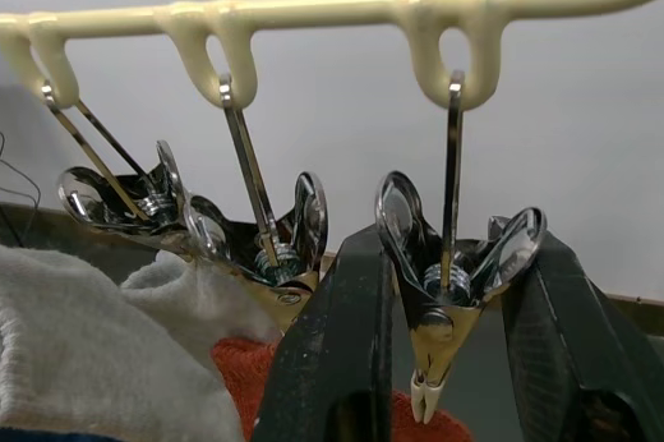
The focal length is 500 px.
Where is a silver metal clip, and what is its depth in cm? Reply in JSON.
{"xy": [450, 276], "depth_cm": 8.7}
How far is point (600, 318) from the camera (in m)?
0.07
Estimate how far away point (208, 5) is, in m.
0.09
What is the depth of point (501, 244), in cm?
8.4
